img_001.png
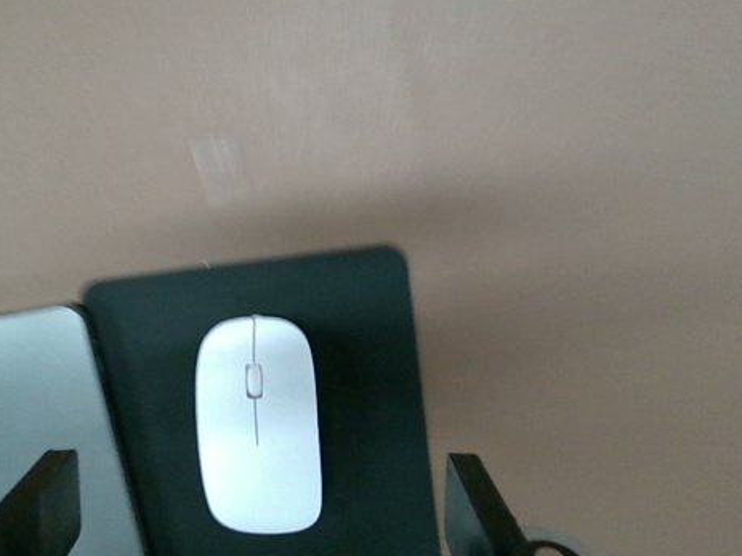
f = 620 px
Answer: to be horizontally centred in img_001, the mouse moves right.
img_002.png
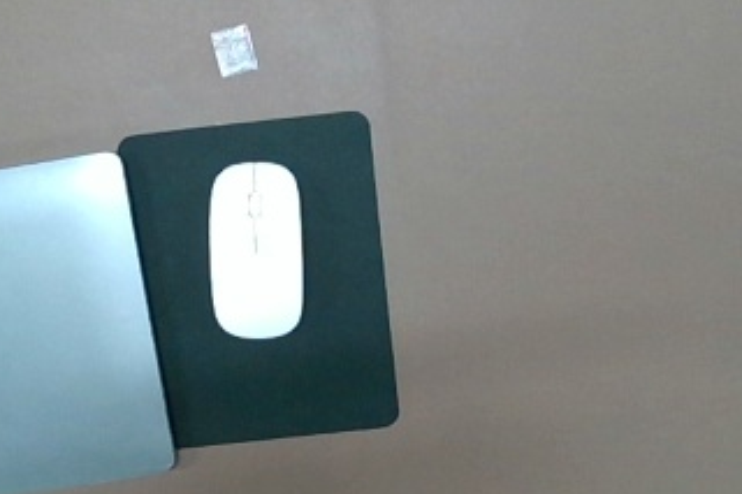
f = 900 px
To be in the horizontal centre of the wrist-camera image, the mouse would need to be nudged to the right.
